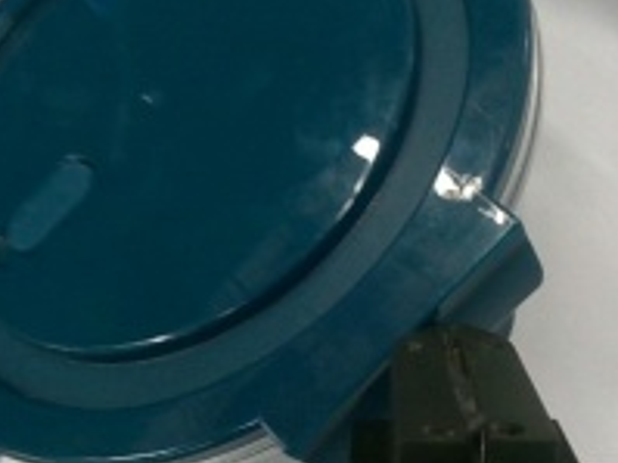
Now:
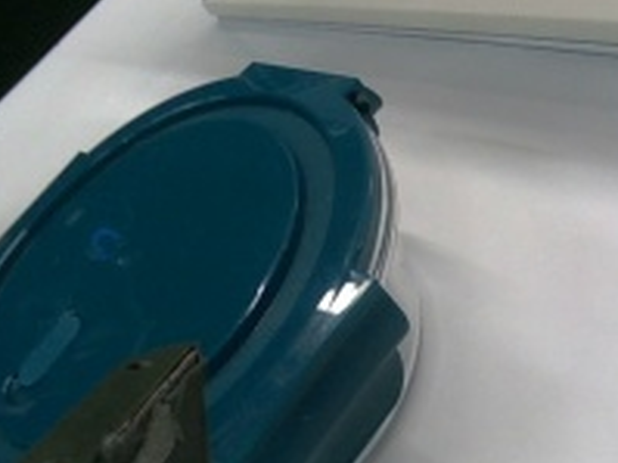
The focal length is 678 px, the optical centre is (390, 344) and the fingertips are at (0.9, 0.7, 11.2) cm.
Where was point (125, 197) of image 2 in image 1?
[157, 2]
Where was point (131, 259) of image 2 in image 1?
[163, 96]
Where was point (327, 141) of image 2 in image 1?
out of view
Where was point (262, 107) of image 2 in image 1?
out of view
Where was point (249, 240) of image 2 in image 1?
[338, 104]
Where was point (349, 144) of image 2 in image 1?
out of view
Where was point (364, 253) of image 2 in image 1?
[505, 171]
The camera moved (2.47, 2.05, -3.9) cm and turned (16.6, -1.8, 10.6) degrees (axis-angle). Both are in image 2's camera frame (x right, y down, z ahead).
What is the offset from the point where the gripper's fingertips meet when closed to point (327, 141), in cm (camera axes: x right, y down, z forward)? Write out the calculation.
Same point in image 1: out of view, so can't triangulate
Depth ≈ 17.4 cm
Right of the camera = (x - centre x) · depth / focal length = (327 - 390) · 17.4 / 678 = -1.6 cm
Down from the camera = (y - centre y) · depth / focal length = (141 - 344) · 17.4 / 678 = -5.2 cm
Offset = (right, down, depth) - fingertips = (-1.6, -5.2, 17.4) - (0.9, 0.7, 11.2) = (-2.5, -5.9, 6.2) cm
Between the fingers? no
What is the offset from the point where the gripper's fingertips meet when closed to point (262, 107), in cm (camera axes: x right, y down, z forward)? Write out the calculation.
Same point in image 1: out of view, so can't triangulate
Depth ≈ 19.8 cm
Right of the camera = (x - centre x) · depth / focal length = (262 - 390) · 19.8 / 678 = -3.7 cm
Down from the camera = (y - centre y) · depth / focal length = (107 - 344) · 19.8 / 678 = -6.9 cm
Offset = (right, down, depth) - fingertips = (-3.7, -6.9, 19.8) - (0.9, 0.7, 11.2) = (-4.6, -7.6, 8.6) cm
Between the fingers? no
